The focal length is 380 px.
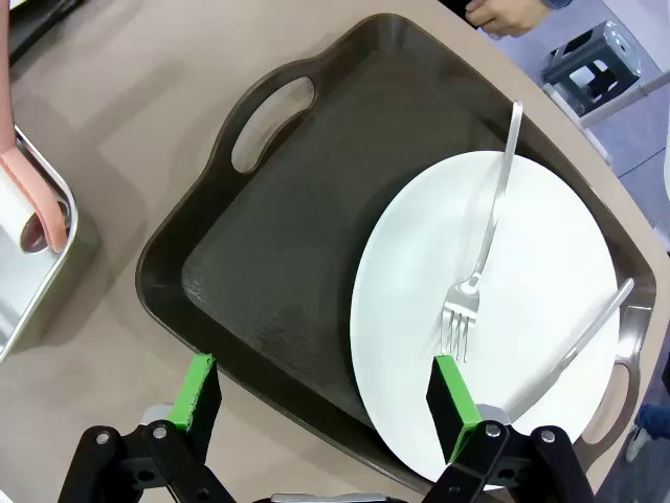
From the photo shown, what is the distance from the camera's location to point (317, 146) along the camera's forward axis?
25.8 cm

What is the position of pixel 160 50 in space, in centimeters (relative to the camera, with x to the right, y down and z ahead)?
(-13.7, -16.1, 24.3)

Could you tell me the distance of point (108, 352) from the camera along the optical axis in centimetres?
21.3

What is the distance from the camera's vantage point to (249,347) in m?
0.234

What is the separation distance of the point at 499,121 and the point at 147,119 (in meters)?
0.278

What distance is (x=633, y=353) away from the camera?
0.303m

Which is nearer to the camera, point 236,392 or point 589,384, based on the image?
point 236,392

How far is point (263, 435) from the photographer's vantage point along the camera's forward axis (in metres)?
0.228

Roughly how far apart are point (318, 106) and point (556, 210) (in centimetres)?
21.2

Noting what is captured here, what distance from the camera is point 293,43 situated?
265 mm

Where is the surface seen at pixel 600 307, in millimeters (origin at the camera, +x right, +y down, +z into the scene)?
(241, 45, 286)

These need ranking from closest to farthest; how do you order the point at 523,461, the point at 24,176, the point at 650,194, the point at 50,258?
the point at 523,461 → the point at 24,176 → the point at 50,258 → the point at 650,194

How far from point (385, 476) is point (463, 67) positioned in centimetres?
32.2

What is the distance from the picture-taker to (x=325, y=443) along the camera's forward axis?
0.773 ft

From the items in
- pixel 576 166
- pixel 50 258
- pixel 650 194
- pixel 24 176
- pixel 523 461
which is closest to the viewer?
pixel 523 461

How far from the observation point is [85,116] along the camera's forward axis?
0.226 m

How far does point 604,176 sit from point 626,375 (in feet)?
0.685

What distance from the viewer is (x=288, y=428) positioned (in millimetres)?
232

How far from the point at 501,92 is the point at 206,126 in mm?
234

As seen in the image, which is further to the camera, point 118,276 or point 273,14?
point 273,14

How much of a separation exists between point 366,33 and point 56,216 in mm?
258

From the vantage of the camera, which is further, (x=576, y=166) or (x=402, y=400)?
(x=576, y=166)

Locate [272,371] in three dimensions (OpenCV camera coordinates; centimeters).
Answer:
(-4.0, 7.1, 23.1)
